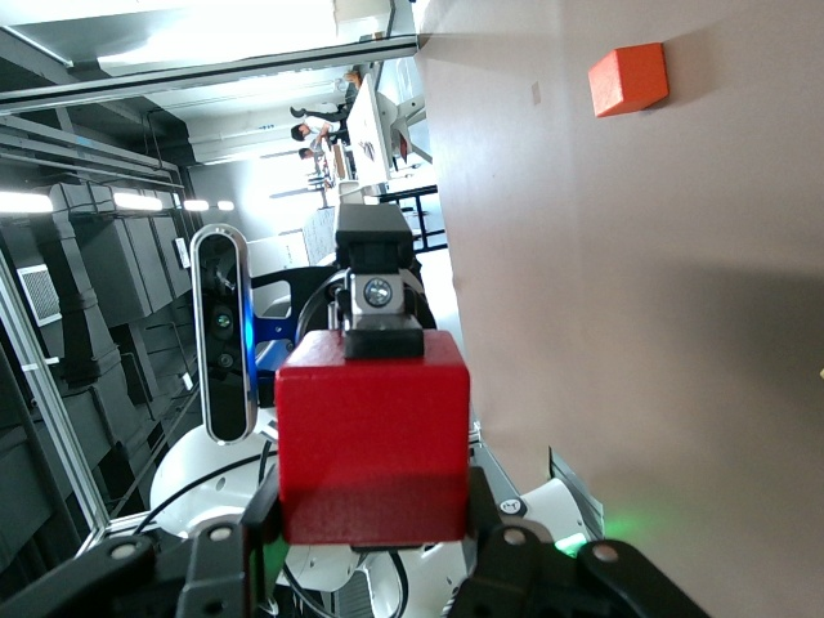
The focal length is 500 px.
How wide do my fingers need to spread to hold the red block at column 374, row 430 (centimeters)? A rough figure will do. about 5cm
